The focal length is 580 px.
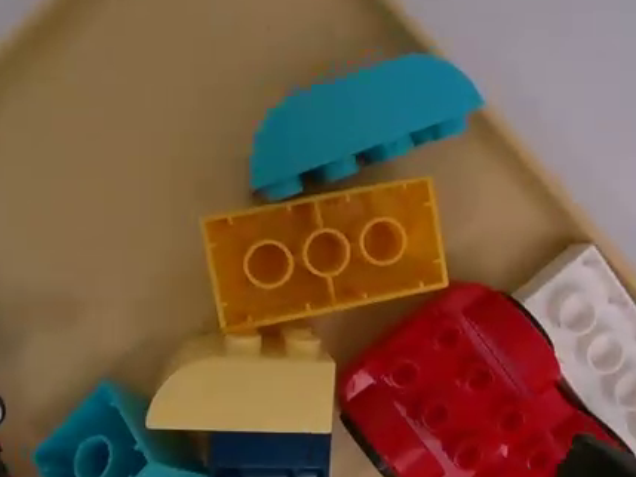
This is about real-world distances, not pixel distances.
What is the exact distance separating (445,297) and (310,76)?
0.079 m

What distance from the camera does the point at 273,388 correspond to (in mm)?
152

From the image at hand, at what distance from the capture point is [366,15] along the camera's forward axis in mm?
183

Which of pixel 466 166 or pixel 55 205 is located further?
pixel 466 166

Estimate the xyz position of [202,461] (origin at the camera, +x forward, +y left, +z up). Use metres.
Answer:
(0.172, 0.035, -0.068)

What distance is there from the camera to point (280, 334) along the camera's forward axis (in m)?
0.167

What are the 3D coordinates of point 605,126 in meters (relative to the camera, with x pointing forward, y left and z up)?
(0.199, -0.095, 0.037)

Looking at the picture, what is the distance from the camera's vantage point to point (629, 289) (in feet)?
0.646

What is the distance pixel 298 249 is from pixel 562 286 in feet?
0.276

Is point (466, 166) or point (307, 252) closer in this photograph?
point (307, 252)

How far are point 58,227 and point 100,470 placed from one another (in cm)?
7.3

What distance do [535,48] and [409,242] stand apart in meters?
0.080

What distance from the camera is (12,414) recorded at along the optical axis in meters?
0.172

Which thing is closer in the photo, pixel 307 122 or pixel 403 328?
pixel 307 122

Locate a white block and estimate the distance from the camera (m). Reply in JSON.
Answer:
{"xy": [626, 369], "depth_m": 0.188}

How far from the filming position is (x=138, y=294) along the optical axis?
0.579 feet

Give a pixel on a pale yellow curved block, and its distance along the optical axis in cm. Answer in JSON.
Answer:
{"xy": [242, 393], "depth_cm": 15.1}

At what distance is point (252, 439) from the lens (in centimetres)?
15.3

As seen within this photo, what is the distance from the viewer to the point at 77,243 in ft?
0.566

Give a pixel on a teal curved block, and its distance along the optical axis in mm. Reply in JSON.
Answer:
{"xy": [360, 122], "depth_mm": 153}
